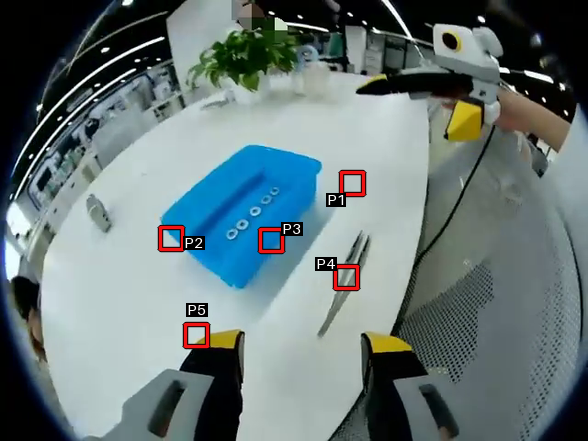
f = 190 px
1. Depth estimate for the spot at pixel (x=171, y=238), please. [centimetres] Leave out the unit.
22.9
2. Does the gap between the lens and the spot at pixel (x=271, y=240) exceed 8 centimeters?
yep
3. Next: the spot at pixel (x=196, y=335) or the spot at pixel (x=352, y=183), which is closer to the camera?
spot at pixel (x=196, y=335)
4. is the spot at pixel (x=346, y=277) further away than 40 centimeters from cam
nope
